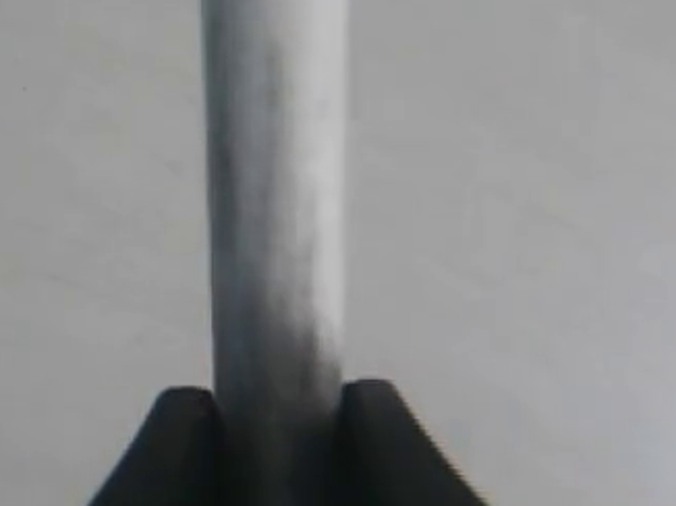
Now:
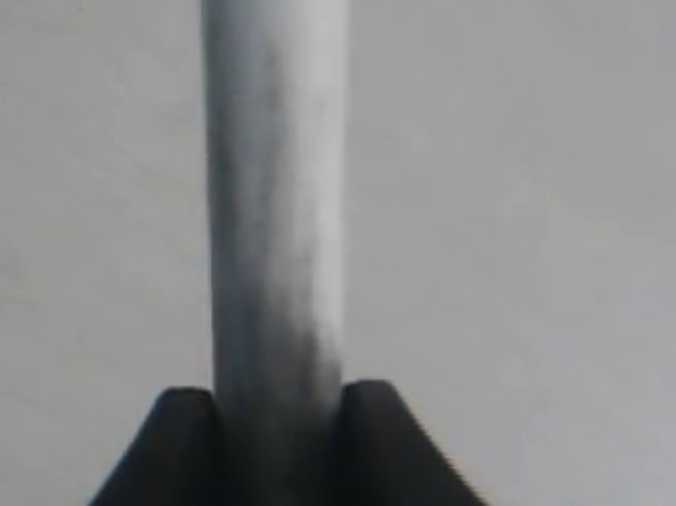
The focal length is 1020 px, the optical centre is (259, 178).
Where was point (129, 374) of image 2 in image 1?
[83, 291]
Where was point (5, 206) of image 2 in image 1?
out of view
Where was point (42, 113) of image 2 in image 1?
out of view
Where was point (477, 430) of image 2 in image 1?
[519, 330]
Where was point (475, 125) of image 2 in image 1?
out of view
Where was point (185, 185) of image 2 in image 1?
[131, 51]
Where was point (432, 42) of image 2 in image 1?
out of view
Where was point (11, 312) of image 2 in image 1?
out of view
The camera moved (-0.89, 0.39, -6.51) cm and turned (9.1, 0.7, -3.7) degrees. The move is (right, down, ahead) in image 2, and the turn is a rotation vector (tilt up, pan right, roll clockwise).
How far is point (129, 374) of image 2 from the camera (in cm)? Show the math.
Match in image 1: (83, 291)
Lens distortion: small
With the camera's turn undone = (83, 291) rotated by (-9.1, -0.7, 3.7) degrees = (52, 447)
Disparity in x = 52 - 129 = -77 px
Pixels from centre = 52 - 259 = -207 px
Depth = (focal length × move right - pixels from centre × move ahead) / disparity = (1020 × (-0.89) - (-207) × (-6.51)) / (-77) = (-907.8 - 1347.57) / (-77) = -2255.37 / (-77) = 29.3 cm
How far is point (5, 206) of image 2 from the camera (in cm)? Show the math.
Match in image 1: out of view, so can't triangulate
Depth ≈ 29.0 cm
